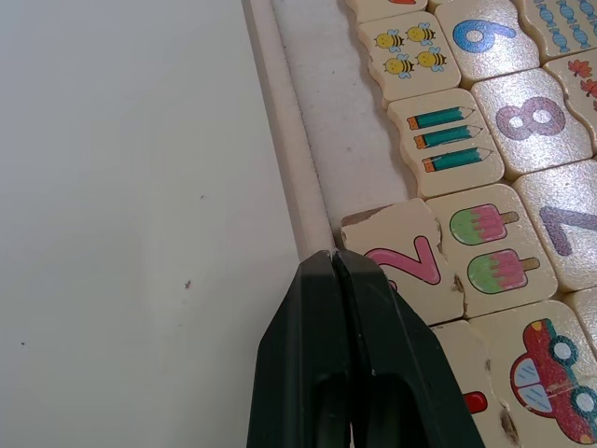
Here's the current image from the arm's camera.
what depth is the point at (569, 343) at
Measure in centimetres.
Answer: 9.3
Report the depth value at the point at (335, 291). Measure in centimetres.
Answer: 7.4
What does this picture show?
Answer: A dark gripper reaches toward wooden puzzle tiles printed with numbers and pictures, set beside a plain white surface.
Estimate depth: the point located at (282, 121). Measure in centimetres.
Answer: 12.6
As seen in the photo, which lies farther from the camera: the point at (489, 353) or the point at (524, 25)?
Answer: point at (524, 25)
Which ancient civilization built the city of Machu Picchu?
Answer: The Inca
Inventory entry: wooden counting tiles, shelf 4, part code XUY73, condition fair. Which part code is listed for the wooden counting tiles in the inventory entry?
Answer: XUY73
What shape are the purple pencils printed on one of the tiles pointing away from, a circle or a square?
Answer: Neither; the pencils are teal, with no such shape there.
